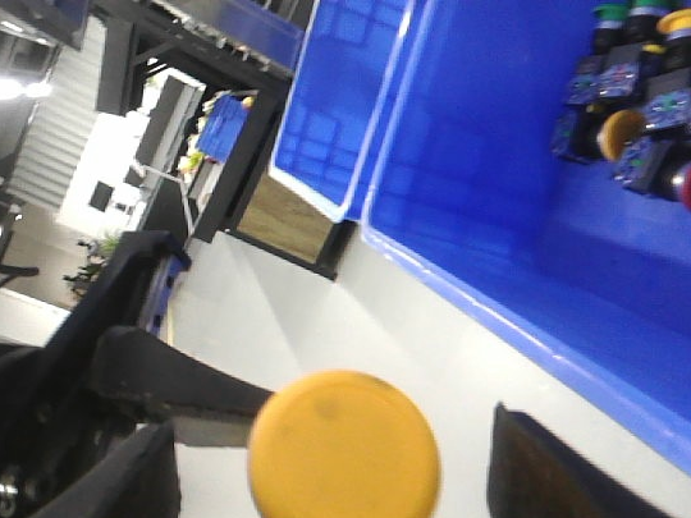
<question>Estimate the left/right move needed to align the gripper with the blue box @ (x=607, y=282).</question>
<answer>right: 206 mm</answer>
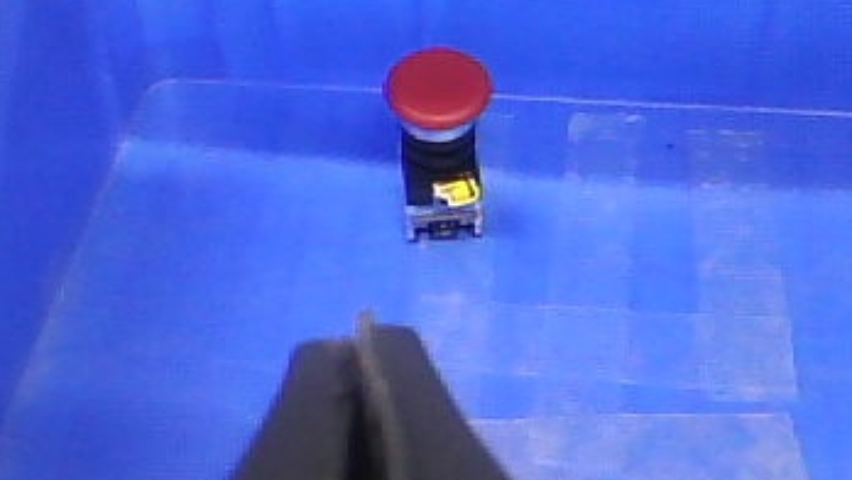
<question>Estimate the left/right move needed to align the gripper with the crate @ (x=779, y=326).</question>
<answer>right: 155 mm</answer>
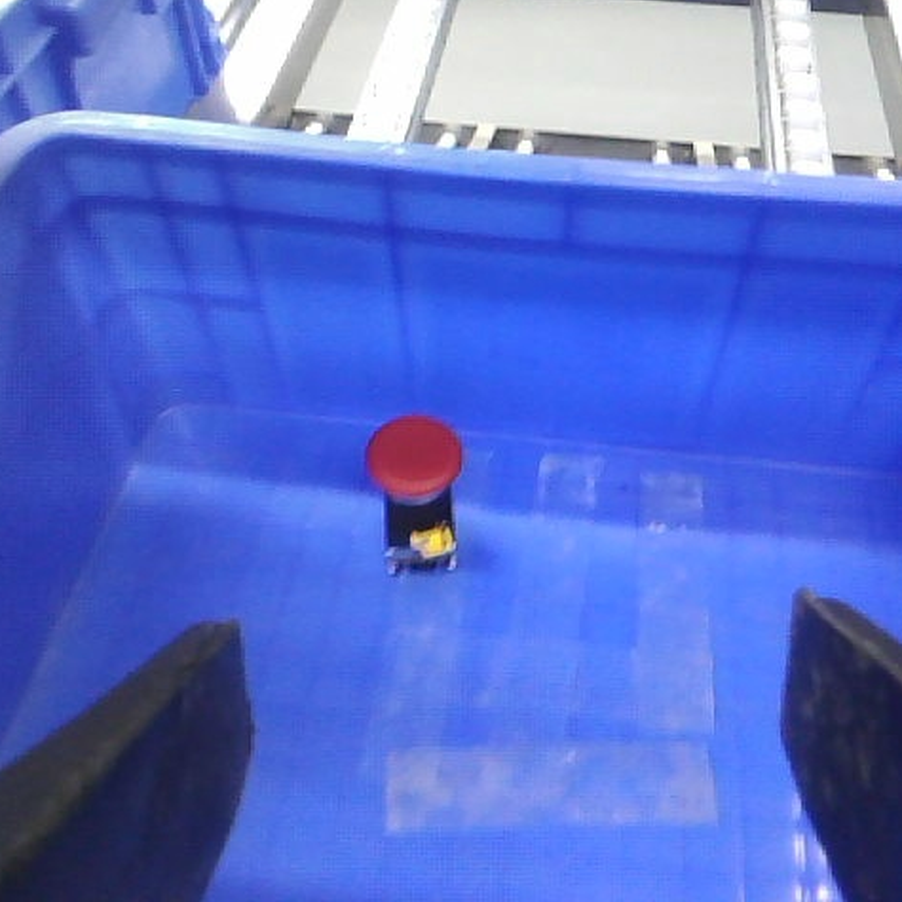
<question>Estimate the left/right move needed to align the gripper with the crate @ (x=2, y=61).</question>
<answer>left: 226 mm</answer>
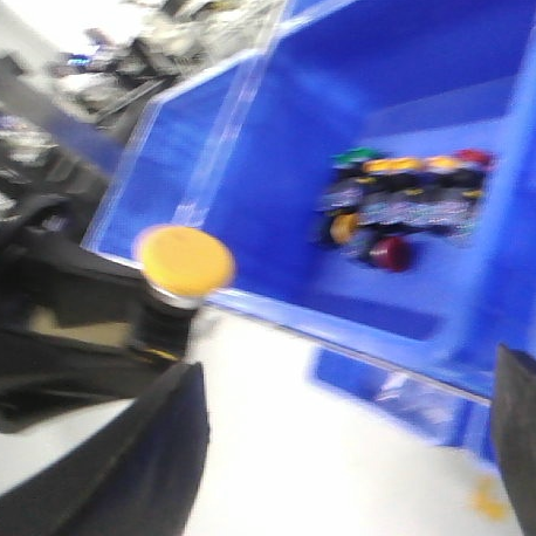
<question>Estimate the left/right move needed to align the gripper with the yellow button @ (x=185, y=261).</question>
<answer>left: 66 mm</answer>
